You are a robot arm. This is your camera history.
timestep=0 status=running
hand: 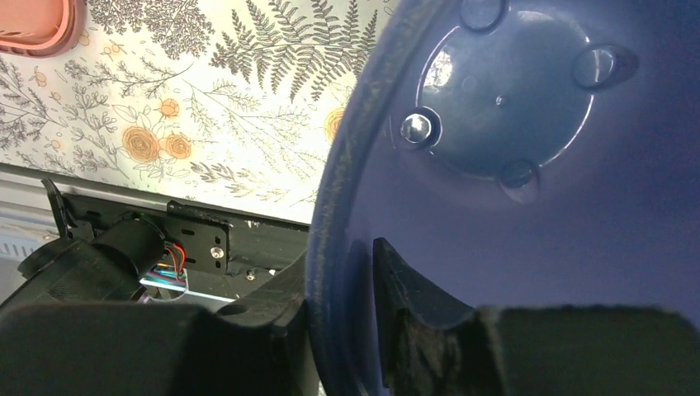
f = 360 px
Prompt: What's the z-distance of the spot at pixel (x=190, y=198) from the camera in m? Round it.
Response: 0.39

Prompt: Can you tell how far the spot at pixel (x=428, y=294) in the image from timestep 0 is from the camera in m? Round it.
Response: 0.09

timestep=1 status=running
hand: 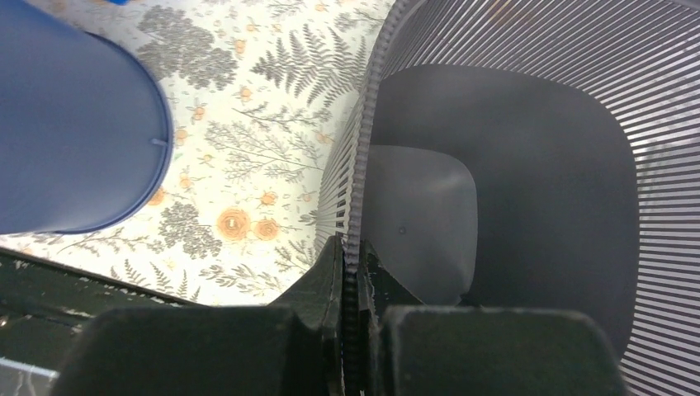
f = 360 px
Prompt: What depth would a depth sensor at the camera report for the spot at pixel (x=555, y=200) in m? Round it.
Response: 0.26

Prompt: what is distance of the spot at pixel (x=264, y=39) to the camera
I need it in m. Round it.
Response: 0.44

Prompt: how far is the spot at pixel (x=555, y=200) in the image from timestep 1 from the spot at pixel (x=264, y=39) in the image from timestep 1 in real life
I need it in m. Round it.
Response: 0.37

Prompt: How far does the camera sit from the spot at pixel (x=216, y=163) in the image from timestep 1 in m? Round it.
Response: 0.44

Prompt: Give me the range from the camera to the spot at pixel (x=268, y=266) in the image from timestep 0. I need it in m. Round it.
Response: 0.43

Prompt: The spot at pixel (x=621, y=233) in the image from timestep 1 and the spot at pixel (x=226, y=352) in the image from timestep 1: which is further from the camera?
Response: spot at pixel (x=621, y=233) in the image from timestep 1

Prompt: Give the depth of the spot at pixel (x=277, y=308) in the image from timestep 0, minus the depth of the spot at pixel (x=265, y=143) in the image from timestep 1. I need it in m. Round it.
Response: -0.37

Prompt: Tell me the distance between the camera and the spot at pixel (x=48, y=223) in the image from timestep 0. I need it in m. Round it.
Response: 0.43

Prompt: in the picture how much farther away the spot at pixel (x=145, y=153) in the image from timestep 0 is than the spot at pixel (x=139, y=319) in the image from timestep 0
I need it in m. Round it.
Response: 0.34

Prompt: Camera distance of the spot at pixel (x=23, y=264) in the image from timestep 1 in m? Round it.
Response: 0.43

